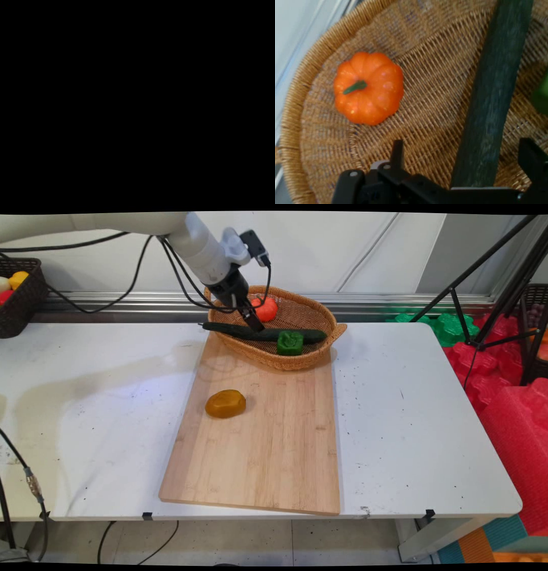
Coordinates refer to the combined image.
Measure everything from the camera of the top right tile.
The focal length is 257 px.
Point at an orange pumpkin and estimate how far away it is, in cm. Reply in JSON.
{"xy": [369, 88], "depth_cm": 26.7}
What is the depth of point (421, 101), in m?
0.304
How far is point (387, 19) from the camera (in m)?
0.294
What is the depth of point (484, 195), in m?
0.102
